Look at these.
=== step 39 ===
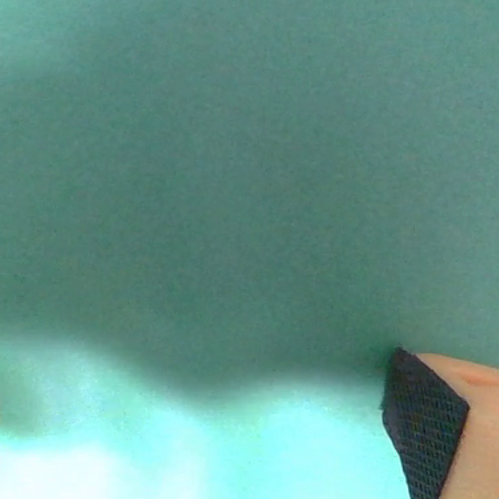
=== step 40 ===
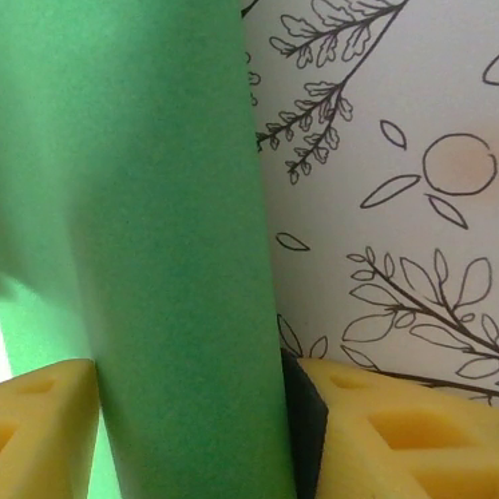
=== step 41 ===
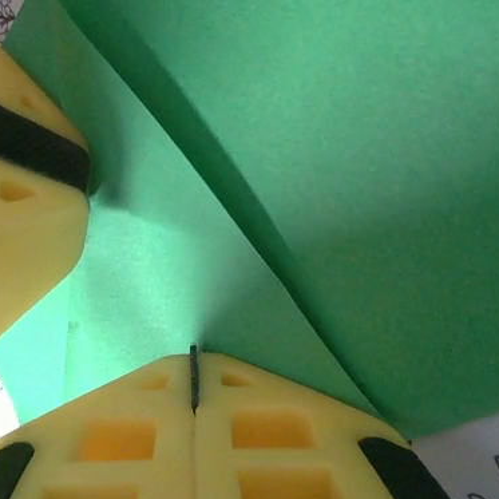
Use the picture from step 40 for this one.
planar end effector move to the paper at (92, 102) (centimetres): 1.5 to the left, then 5.1 up
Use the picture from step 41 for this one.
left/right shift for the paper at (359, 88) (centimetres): 2.1 to the right
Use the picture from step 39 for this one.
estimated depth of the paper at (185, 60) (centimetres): 7.7
